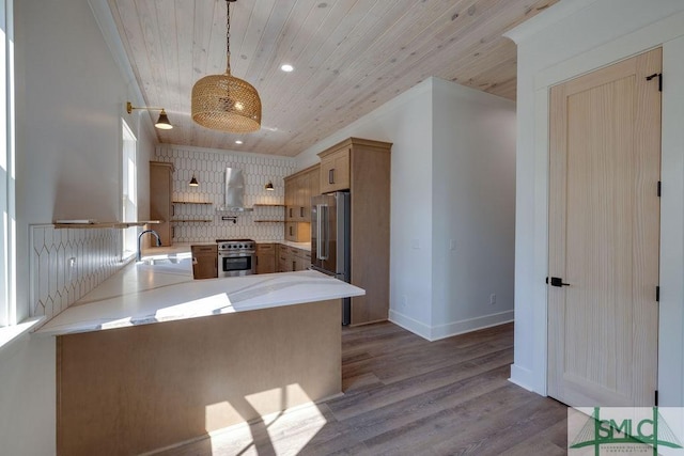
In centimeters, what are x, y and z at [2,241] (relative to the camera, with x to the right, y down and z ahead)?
(-128, 5, 111)

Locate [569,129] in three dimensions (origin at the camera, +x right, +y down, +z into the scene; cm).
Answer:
(165, -71, 213)

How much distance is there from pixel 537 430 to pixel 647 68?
92.0 inches

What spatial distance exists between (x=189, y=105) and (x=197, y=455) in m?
3.95

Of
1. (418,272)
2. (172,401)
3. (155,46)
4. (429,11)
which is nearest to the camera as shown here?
(172,401)

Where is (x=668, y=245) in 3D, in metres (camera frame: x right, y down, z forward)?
(1.85, 0.10, 1.67)

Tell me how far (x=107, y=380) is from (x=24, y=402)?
1.43ft

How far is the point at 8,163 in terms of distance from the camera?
1.13m

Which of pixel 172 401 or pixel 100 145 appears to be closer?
pixel 172 401

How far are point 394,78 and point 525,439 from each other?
11.1 ft

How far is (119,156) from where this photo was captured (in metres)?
2.71

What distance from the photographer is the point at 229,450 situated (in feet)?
5.72

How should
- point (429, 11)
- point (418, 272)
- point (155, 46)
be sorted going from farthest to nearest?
point (418, 272), point (155, 46), point (429, 11)

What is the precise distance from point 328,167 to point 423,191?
1.52 meters

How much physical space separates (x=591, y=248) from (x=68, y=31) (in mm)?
3518

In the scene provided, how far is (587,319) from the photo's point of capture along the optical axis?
205 centimetres

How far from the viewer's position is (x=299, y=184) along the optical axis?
603cm

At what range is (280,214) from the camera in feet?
23.2

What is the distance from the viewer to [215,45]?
259cm

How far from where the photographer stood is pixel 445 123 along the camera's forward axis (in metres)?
3.39

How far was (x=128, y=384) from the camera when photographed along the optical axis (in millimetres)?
1669

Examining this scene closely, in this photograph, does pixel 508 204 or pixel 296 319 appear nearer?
pixel 296 319

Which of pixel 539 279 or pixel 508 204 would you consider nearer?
pixel 539 279
